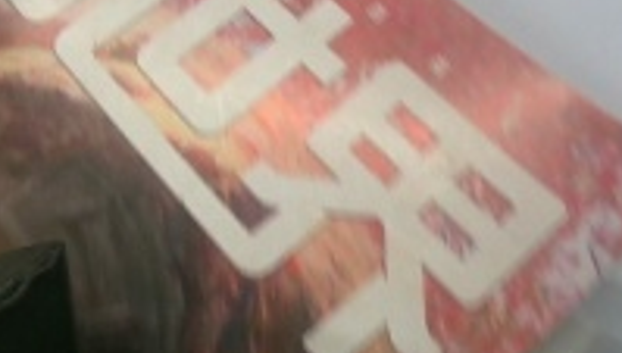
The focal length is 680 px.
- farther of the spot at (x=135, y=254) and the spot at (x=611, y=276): the spot at (x=611, y=276)
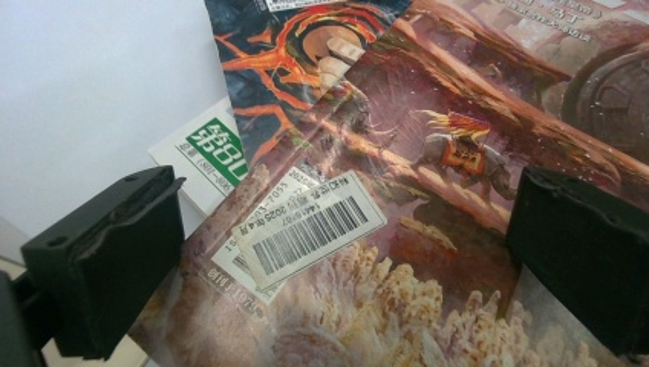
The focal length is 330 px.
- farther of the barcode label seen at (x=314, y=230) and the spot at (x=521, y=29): the spot at (x=521, y=29)
